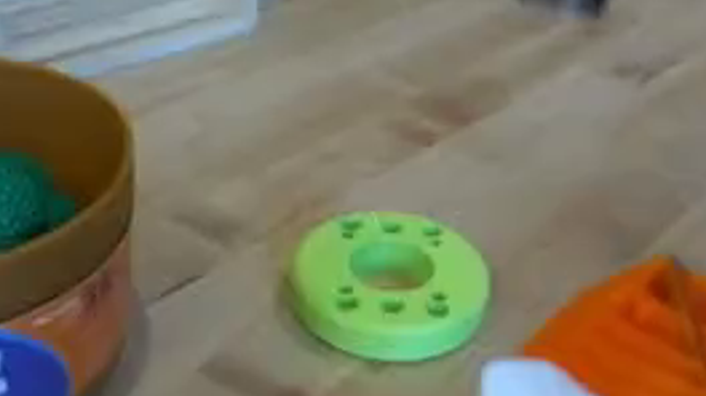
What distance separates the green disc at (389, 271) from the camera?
45.0 cm

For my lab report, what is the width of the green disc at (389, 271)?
8.7 cm

